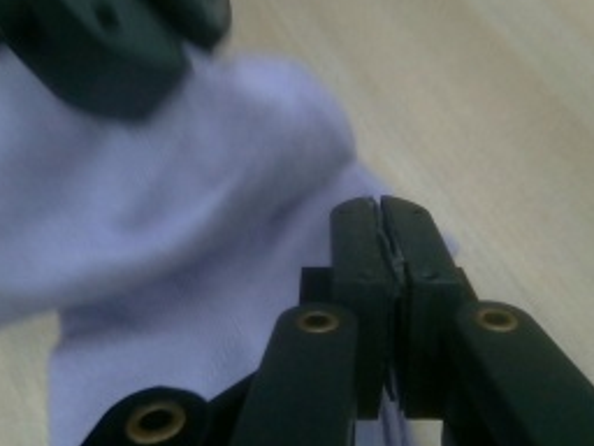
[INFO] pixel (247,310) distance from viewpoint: 4.4 inches
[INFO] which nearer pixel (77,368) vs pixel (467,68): pixel (77,368)
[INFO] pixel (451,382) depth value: 2.7 inches
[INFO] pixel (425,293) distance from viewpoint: 2.7 inches
